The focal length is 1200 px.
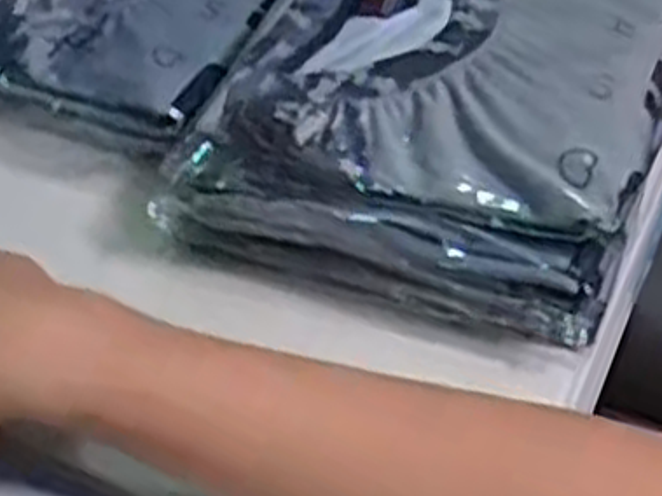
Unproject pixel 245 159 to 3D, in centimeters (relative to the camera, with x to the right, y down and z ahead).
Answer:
(-3.6, -3.8, 52.5)

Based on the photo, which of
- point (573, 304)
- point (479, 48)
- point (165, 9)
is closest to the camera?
point (573, 304)

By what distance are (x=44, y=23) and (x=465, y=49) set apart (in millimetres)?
232

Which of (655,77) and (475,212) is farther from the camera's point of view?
(655,77)

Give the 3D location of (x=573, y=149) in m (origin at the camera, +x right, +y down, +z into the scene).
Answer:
(0.103, -0.042, 0.502)

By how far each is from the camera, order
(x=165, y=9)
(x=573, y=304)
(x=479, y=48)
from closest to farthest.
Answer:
1. (x=573, y=304)
2. (x=479, y=48)
3. (x=165, y=9)

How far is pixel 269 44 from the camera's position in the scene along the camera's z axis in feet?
1.878

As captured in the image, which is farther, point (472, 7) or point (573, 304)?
point (472, 7)

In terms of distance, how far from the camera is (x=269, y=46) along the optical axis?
0.571 meters

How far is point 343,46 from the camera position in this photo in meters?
0.555

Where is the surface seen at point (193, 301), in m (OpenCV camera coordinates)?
(-0.062, 0.024, 0.560)

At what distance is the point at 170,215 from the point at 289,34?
0.348 ft

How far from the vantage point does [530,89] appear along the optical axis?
0.526 meters

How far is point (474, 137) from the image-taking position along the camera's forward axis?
0.508 metres

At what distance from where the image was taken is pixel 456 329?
52.3 centimetres

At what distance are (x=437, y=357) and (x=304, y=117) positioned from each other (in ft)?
0.392

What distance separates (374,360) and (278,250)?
6.5cm

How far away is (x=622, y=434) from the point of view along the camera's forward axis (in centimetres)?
40.2

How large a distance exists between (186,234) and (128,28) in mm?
148

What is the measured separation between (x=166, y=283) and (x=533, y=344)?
17.2cm

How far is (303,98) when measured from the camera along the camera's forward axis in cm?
53.3

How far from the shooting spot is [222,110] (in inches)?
21.36

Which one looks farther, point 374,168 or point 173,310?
point 173,310
